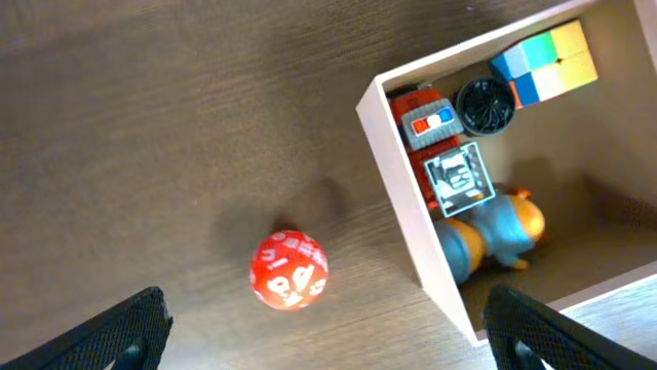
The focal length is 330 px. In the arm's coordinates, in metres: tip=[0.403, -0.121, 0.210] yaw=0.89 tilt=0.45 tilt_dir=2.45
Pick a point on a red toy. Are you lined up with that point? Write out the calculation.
Red toy: at (288, 275)
Spot straight below the gripper: (327, 220)
Offset right in the picture ≈ -0.029 m
Offset up in the picture ≈ -0.036 m
Picture right, in the arm's axes = (cos(yaw), sin(yaw)) = (cos(0.89), sin(0.89)) = (0.629, 0.777)
Picture up, in the arm's axes = (-sin(yaw), cos(yaw)) = (-0.777, 0.629)
Move = offset right · picture right + offset up · picture up = -0.029 · (0.629, 0.777) + (-0.036) · (-0.777, 0.629) = (0.010, -0.045) m
Target = tip + move = (0.403, -0.121) + (0.010, -0.045) = (0.413, -0.166) m
Distance to move = √(0.010² + (-0.045)²) = 0.046 m
Lined up (within 0.02 m)? 0.046 ≥ 0.02, so no
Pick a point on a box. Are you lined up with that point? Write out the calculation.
Box: at (573, 149)
Spot straight below the gripper: (327, 220)
Offset right in the picture ≈ 0.235 m
Offset up in the picture ≈ 0.071 m
Picture right, in the arm's axes = (cos(yaw), sin(yaw)) = (cos(0.89), sin(0.89)) = (0.629, 0.777)
Picture up, in the arm's axes = (-sin(yaw), cos(yaw)) = (-0.777, 0.629)
Move = offset right · picture right + offset up · picture up = 0.235 · (0.629, 0.777) + 0.071 · (-0.777, 0.629) = (0.093, 0.227) m
Target = tip + move = (0.403, -0.121) + (0.093, 0.227) = (0.496, 0.106) m
Distance to move = √(0.093² + 0.227²) = 0.245 m
Lined up (within 0.02 m)? 0.245 ≥ 0.02, so no
